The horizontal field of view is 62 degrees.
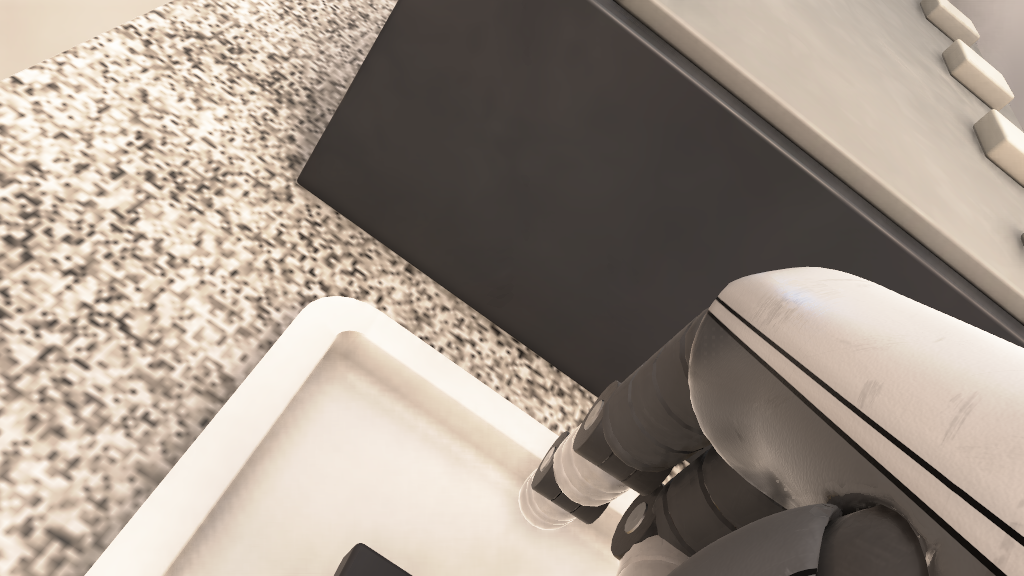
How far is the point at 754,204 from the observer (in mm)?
311

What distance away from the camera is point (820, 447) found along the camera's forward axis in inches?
4.49

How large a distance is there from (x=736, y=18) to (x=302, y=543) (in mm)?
248

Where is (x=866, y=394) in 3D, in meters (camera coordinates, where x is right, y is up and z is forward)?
(0.046, -0.014, 0.110)

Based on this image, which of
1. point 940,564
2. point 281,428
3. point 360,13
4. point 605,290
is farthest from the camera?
point 360,13

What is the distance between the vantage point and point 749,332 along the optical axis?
0.146m

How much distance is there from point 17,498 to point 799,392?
0.666 feet

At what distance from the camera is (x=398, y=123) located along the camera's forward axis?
332 mm

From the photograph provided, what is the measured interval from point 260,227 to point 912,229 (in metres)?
0.246

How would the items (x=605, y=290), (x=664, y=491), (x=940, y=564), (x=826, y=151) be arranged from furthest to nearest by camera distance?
1. (x=605, y=290)
2. (x=826, y=151)
3. (x=664, y=491)
4. (x=940, y=564)

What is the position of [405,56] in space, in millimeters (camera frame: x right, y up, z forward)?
(-39, 86, 316)

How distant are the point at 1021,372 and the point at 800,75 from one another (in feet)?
0.839

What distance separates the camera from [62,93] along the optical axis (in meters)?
0.322

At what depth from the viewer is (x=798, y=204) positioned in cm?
30.7

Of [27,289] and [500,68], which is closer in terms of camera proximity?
[27,289]

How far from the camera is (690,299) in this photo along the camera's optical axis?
0.341 m

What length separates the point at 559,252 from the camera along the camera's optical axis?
0.345 m

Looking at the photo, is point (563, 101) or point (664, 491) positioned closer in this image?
point (664, 491)

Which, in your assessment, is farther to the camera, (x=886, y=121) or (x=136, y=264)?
(x=886, y=121)

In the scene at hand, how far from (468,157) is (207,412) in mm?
135

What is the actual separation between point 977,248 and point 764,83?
0.103 metres

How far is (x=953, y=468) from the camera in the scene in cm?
9.2

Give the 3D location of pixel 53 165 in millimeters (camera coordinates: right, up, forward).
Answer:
(-160, 43, 298)
